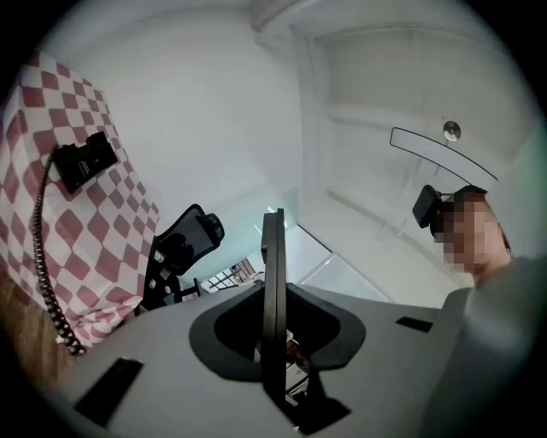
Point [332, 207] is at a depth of 2.51 m.
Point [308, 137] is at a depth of 1.71 m.
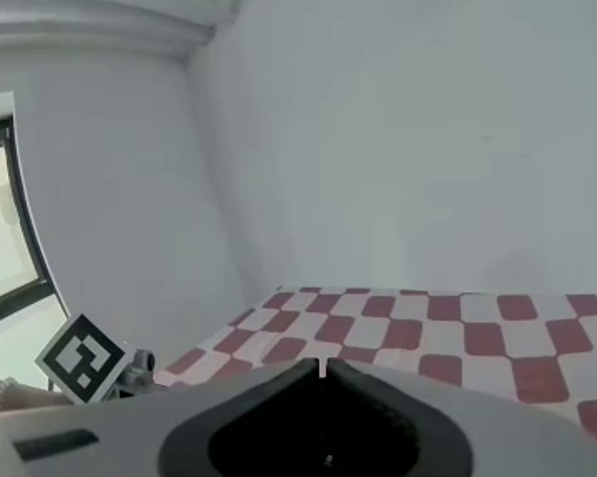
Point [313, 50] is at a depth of 0.97 m.
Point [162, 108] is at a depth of 1.35 m.
